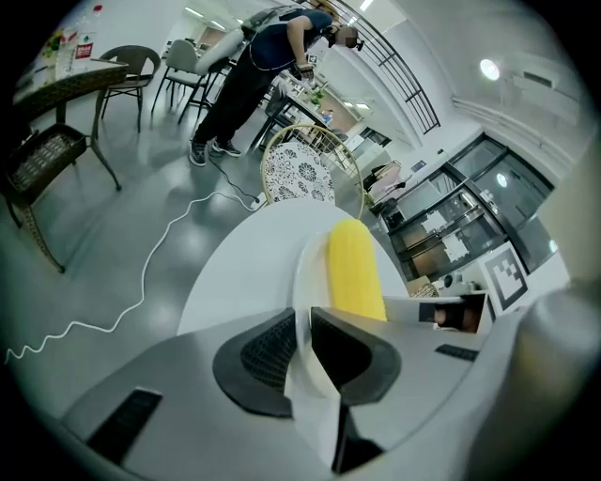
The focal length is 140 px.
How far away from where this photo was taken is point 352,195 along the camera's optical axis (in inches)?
139.54

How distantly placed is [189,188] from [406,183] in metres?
4.81

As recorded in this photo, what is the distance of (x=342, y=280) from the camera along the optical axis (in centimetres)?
13.9

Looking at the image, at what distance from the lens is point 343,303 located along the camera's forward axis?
132mm

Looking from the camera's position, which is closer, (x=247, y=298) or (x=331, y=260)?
(x=247, y=298)

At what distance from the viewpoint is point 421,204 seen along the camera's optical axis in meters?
3.29

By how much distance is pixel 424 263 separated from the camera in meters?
2.81

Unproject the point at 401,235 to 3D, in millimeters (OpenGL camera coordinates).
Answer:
(2759, 126, -3498)

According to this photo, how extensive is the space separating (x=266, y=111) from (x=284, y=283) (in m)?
1.94

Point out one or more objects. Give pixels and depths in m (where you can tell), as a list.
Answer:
- person [254, 74]
- corn [354, 270]: 0.139 m

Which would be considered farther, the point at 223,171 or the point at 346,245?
the point at 223,171

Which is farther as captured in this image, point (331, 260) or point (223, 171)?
point (223, 171)

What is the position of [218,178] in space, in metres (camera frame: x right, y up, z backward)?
(-0.650, 0.479, -0.955)

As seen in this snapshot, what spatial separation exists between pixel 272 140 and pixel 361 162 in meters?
4.99

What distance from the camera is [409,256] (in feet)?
10.36

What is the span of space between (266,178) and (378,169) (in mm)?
4581

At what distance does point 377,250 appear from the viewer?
1.133 feet

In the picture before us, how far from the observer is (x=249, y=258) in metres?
0.11
